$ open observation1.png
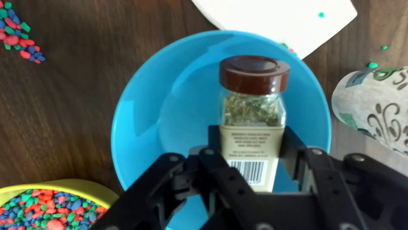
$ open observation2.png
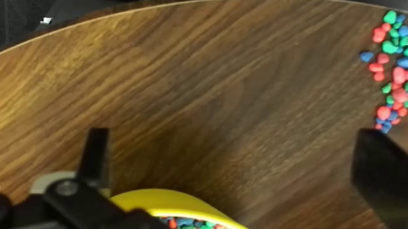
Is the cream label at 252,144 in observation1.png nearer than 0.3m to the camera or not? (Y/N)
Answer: Y
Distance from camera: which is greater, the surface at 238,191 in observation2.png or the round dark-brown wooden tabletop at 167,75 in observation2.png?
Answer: Looks like the surface at 238,191 in observation2.png.
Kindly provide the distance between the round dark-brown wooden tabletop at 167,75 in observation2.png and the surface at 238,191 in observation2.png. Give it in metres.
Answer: The distance is about 0.10m.
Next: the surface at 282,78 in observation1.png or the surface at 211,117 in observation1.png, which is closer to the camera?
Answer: I'd say the surface at 282,78 in observation1.png.
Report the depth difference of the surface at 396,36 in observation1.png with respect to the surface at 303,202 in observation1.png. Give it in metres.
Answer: About 0.17m further away.
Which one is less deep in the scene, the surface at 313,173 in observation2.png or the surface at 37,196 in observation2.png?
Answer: That would be the surface at 37,196 in observation2.png.
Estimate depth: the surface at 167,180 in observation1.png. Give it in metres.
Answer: It's 0.10m away.
